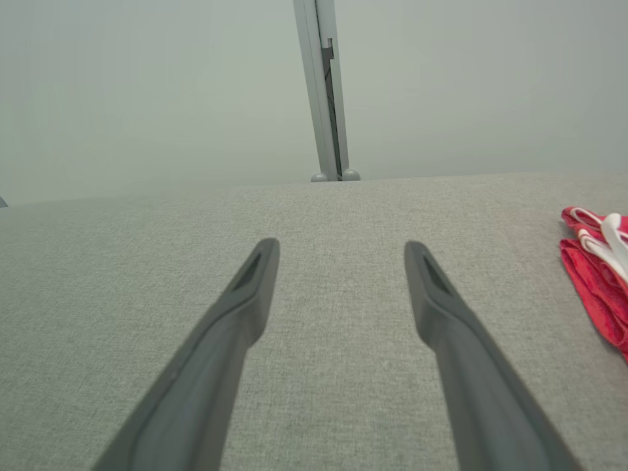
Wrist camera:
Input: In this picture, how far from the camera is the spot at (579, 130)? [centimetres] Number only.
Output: 58
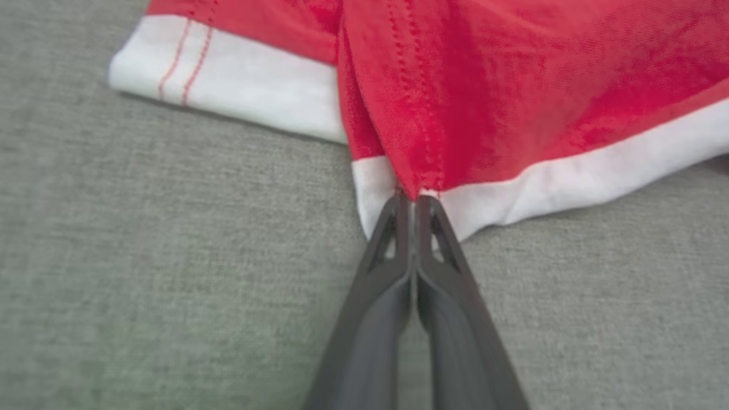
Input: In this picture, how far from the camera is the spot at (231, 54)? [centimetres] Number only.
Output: 11
